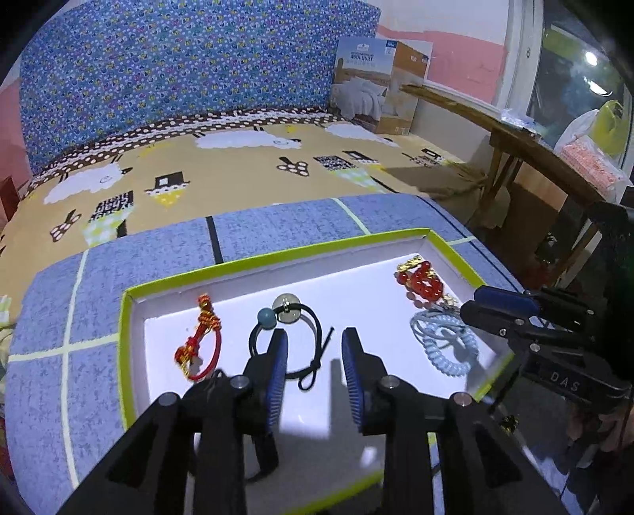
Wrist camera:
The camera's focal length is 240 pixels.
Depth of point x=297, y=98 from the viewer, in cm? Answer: 108cm.
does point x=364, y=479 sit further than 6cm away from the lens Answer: Yes.
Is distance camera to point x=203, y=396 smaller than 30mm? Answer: No.
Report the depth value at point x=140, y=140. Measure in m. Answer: The camera is 0.66m from point x=140, y=140.
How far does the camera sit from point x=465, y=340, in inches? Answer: Roughly 7in from the viewpoint.
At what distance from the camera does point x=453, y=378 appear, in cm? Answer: About 15cm from the camera.
